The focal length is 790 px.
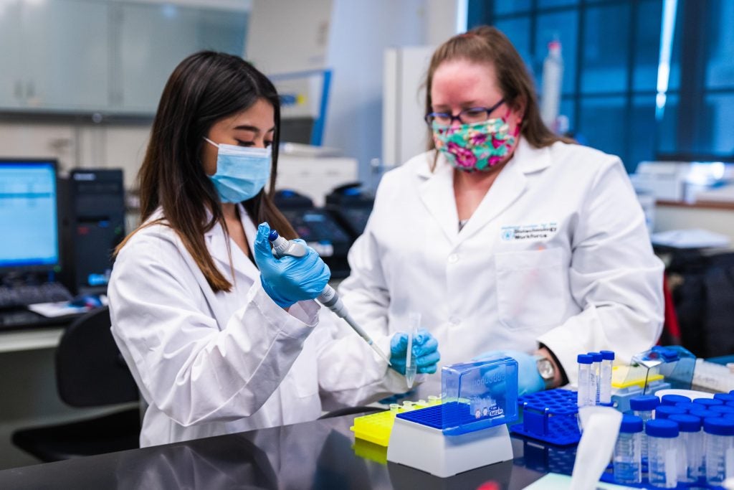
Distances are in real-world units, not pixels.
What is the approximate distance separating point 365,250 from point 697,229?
201 cm

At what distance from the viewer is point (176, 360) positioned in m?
1.17

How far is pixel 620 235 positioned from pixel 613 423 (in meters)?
0.82

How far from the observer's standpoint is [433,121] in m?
1.71

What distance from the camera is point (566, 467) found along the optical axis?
98cm

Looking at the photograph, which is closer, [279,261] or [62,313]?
[279,261]

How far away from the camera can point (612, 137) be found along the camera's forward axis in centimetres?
388

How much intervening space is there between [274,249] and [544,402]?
0.44 meters

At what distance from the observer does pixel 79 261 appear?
8.42 feet

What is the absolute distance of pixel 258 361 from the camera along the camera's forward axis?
1.12 metres

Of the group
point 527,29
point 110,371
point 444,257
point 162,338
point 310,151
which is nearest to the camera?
point 162,338

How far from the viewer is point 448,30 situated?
463cm

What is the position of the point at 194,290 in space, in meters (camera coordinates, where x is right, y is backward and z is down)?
(-0.28, -1.31, 0.07)

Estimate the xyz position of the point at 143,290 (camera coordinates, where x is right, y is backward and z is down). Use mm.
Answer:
(-346, -1228, 71)

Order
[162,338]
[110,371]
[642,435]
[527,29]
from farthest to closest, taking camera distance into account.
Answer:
[527,29] → [110,371] → [162,338] → [642,435]

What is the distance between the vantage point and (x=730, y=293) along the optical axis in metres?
2.74

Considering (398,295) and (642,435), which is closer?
(642,435)

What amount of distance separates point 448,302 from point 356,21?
3175 mm

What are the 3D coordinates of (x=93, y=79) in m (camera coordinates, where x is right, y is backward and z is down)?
(-1.60, -4.66, -0.97)

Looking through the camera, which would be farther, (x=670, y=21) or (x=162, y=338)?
(x=670, y=21)

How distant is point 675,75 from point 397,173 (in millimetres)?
2209

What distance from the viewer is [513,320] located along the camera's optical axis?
5.31ft

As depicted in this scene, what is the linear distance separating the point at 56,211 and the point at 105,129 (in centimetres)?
266
